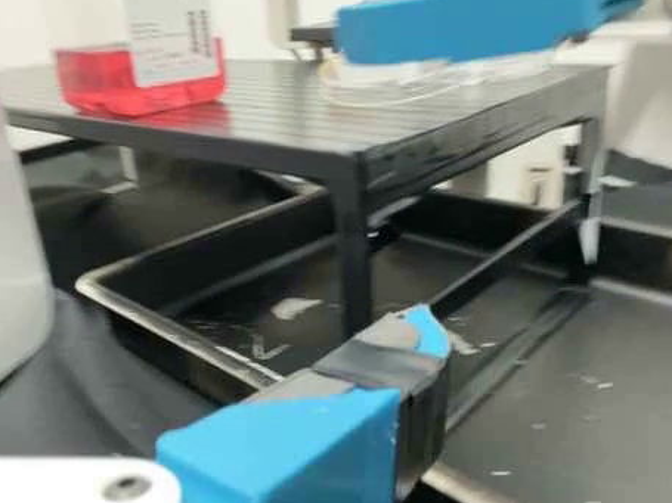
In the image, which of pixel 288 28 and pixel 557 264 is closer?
pixel 557 264

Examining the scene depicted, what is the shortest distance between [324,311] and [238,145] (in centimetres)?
19.9

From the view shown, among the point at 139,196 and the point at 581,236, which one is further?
the point at 139,196

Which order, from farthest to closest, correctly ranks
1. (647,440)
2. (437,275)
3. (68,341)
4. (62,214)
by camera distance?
(62,214)
(437,275)
(68,341)
(647,440)

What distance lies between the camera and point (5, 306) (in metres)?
0.372

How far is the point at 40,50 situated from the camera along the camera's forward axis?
0.977 m

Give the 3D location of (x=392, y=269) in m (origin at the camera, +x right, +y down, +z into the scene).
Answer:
(0.042, 0.013, 0.494)

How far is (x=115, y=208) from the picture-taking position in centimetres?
67.7

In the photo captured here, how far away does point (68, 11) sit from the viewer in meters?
0.325

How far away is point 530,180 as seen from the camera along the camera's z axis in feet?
1.856

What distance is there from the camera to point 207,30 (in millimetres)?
340

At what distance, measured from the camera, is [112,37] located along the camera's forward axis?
31.6 cm

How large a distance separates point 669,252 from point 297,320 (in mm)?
235

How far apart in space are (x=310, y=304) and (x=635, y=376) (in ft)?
0.661

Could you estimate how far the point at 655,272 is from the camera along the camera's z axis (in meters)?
0.423

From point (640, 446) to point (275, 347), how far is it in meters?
0.202

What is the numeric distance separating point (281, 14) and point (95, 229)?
10.38 inches

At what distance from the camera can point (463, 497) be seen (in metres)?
0.224

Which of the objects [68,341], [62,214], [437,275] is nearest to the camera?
[68,341]

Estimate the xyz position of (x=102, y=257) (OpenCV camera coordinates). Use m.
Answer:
(-0.197, 0.005, 0.557)

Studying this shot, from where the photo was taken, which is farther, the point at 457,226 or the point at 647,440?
the point at 457,226

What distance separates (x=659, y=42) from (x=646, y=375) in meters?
0.434

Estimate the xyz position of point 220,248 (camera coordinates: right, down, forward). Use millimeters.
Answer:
(-82, -2, 468)
